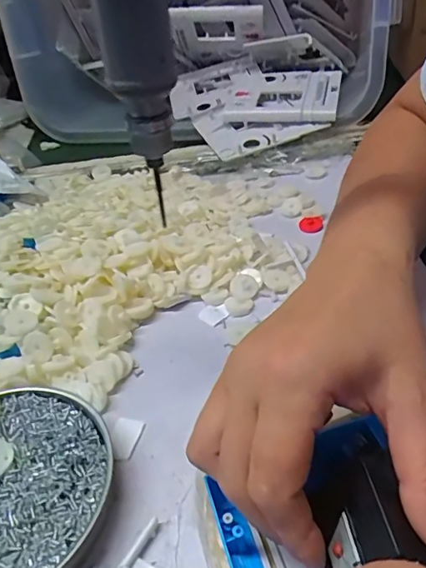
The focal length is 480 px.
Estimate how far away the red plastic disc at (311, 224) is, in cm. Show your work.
Edges: (298, 224), (323, 224)
Actual span ≈ 2.5 cm
Span in pixels = 323 - 298 = 25 px
Distance = focal length · actual span / span in pixels = 480 · 2.5 / 25 = 48.0 cm
